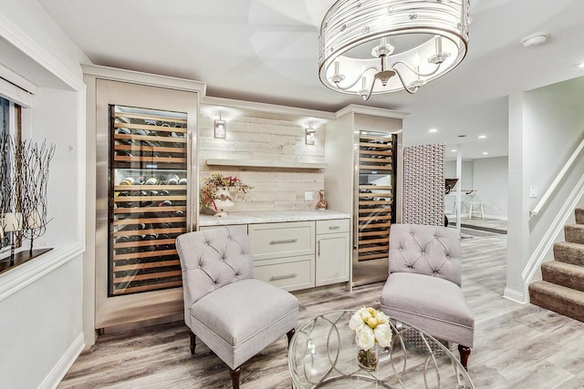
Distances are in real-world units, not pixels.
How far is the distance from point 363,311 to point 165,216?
6.23ft

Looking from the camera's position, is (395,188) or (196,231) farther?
(395,188)

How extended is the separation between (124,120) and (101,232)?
97 cm

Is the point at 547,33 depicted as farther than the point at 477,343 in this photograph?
No

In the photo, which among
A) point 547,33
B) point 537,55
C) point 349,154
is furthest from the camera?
point 349,154

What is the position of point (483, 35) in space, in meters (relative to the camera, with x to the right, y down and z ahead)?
(1.31, -1.09, 1.76)

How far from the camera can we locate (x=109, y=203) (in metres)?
2.17

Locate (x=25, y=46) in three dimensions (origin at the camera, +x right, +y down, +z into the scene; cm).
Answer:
(-141, -79, 136)

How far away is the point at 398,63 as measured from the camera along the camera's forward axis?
5.41 feet

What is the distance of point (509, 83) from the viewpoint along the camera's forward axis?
8.59 ft

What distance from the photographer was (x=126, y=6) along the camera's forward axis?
1521 mm

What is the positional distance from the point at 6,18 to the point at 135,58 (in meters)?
0.95

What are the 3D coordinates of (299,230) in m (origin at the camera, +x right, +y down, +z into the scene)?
(0.09, 0.41, 2.87)

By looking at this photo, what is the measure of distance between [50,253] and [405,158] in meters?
4.32

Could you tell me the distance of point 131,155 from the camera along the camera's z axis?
2262mm

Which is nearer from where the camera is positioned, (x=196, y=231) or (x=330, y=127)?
(x=196, y=231)

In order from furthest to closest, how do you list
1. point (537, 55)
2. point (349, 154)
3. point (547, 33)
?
point (349, 154)
point (537, 55)
point (547, 33)

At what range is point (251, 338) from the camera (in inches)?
62.6

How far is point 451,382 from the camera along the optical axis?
126cm

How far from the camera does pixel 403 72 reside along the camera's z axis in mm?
1818

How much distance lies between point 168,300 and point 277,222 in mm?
1259

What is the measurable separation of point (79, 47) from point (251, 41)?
1.32 m

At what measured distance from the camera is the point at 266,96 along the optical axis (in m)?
2.98
